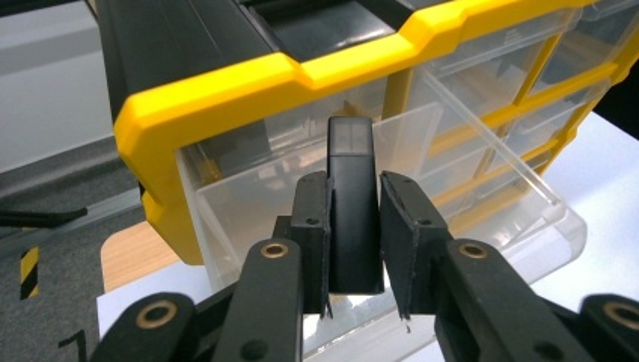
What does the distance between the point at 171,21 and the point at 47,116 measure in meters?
1.368

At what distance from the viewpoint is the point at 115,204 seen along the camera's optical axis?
1.208 m

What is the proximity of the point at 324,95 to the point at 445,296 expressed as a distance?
95 mm

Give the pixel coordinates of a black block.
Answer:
(351, 204)

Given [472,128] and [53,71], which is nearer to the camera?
[472,128]

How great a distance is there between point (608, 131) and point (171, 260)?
698 mm

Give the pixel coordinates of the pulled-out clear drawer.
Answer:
(461, 192)

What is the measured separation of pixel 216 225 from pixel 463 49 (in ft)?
0.475

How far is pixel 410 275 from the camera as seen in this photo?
7.6cm

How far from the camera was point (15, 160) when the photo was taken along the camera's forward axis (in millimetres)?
1227

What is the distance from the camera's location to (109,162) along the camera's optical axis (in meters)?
1.343

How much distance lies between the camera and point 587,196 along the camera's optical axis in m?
0.456

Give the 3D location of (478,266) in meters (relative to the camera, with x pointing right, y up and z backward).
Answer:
(0.032, -0.017, -0.066)

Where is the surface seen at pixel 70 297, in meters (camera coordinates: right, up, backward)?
(-0.776, -0.362, -1.005)

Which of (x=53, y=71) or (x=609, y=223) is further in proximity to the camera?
(x=53, y=71)

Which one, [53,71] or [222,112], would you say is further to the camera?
[53,71]

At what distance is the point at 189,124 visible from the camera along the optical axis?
117 mm

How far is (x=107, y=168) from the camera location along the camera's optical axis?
4.345 ft

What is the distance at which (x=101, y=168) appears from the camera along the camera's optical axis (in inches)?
52.14
